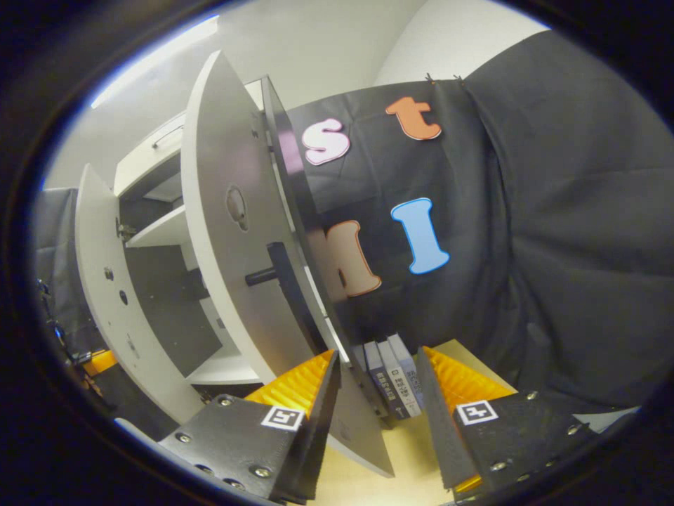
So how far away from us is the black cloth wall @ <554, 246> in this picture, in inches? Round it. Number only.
18
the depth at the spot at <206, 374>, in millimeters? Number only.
489
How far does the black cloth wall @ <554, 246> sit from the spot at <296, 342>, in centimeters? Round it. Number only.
78
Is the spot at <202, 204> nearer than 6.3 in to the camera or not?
yes
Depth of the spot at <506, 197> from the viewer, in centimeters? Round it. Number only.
66
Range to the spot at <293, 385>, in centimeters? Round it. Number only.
10
